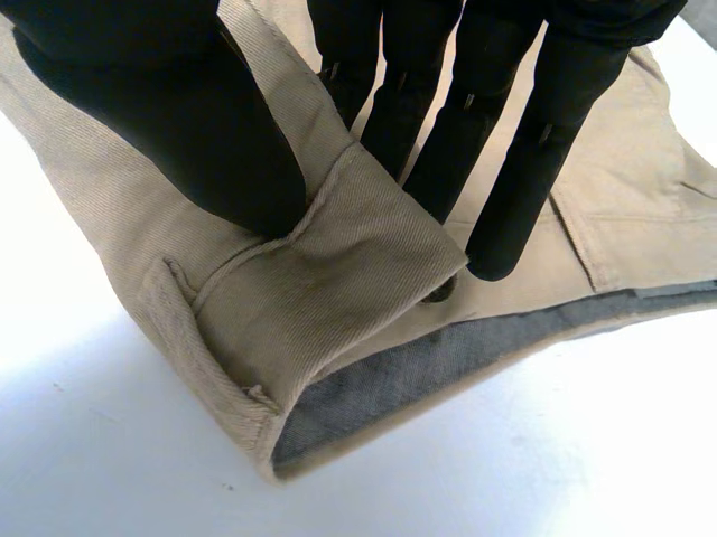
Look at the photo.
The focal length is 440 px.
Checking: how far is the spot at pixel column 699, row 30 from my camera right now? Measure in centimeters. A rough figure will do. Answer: Around 54 cm.
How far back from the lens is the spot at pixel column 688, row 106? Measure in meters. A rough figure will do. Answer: Around 0.41 m.
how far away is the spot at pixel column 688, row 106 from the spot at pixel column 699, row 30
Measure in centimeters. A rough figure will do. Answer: Around 22 cm.
